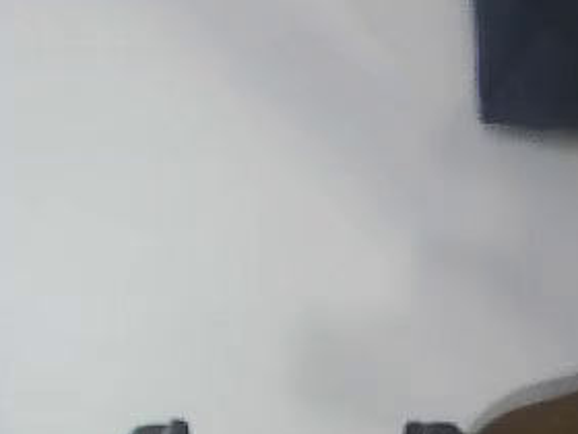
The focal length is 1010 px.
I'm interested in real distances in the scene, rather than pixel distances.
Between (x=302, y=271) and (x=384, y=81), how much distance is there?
10.4 centimetres

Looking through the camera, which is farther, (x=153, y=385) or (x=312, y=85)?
(x=312, y=85)

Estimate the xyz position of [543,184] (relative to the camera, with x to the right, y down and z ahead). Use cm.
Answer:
(10.2, -1.3, 40.7)

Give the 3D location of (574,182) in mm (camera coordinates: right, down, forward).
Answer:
(114, -14, 408)

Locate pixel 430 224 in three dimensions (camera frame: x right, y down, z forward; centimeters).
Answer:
(5.5, 0.3, 39.6)

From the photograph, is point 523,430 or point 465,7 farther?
point 465,7

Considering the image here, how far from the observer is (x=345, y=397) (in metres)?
0.353

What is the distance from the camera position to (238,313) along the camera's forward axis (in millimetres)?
371

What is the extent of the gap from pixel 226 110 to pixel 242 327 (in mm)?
105

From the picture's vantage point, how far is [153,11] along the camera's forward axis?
0.464 meters

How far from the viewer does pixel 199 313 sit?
37.1 centimetres

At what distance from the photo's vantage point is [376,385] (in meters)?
0.355

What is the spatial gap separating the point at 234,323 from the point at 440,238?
87 mm

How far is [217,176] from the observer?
40.8cm

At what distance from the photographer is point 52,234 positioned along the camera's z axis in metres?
0.391

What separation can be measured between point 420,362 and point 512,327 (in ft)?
0.123

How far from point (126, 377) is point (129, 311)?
27 mm

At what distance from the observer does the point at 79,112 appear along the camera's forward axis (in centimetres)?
42.7

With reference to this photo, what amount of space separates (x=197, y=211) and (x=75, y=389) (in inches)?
3.38

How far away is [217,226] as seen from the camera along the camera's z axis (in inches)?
15.52
